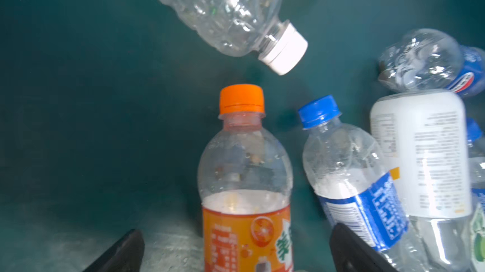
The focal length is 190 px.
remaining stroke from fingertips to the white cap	0.076 meters
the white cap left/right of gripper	right
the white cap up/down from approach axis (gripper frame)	up 0.070 meters
